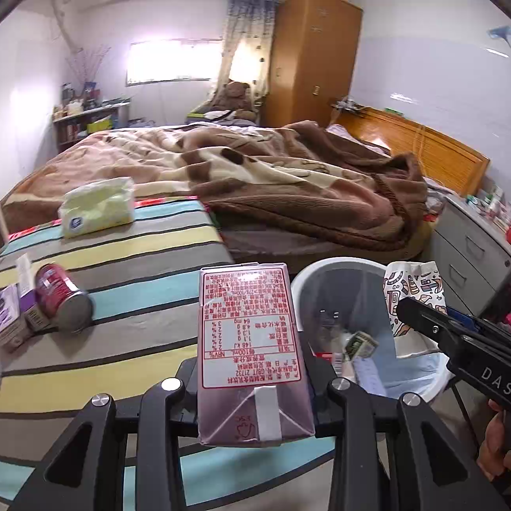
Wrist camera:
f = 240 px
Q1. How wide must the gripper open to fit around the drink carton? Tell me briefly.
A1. I'd say 37 mm.

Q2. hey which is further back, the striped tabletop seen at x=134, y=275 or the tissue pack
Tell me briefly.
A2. Probably the tissue pack.

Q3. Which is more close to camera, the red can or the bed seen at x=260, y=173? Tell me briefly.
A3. The red can.

